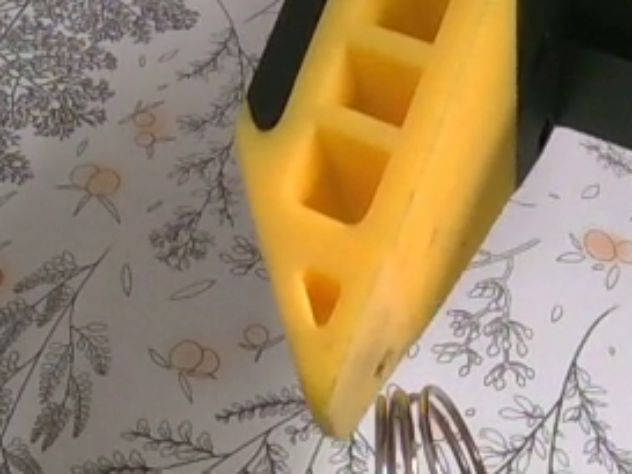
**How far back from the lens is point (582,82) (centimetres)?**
15.1

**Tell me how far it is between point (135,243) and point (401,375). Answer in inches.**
3.4

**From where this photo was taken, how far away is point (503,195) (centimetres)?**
14.8

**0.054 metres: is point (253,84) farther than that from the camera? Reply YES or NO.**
YES

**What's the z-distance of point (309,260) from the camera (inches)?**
4.2

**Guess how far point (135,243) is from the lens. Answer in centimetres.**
26.8

